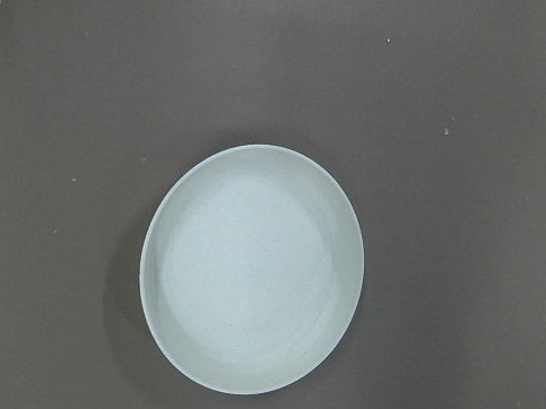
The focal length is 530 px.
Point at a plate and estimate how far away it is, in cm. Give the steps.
Location: (251, 268)
Opposite edges: (251, 145), (251, 393)
Size in the image = 393 - 145 = 248 px
Actual size: about 20.2 cm
Distance = focal length * actual size / size in the image = 530 * 20.2 / 248 = 43.2 cm
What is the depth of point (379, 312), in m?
0.503
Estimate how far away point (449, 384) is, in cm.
54.7
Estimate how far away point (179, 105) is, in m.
0.408
